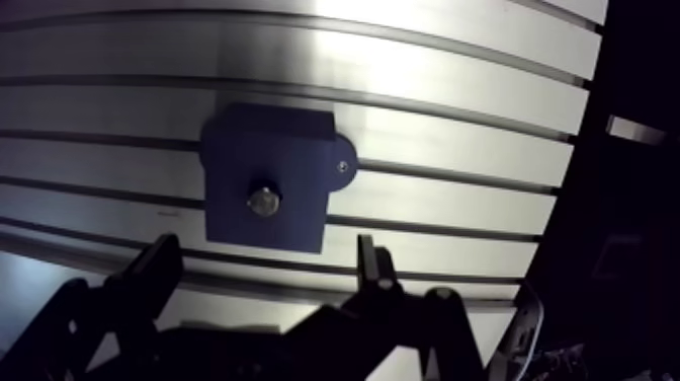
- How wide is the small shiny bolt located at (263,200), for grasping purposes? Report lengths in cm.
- 1.7cm.
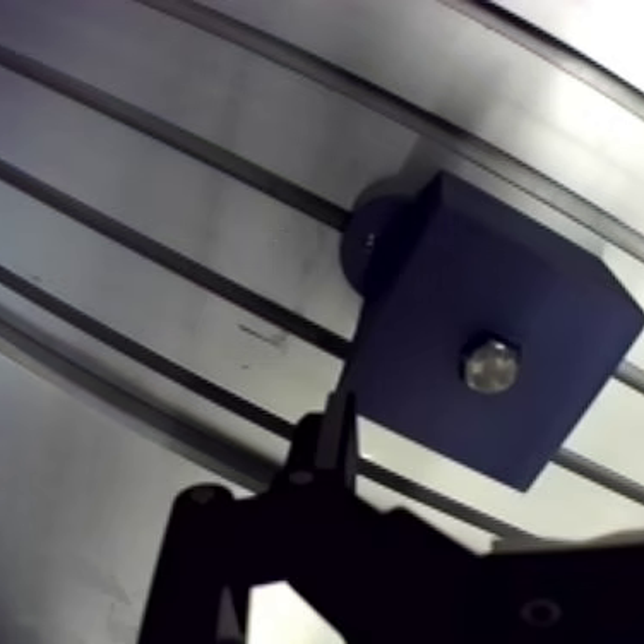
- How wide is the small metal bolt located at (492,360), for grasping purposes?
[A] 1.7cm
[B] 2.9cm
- [A]
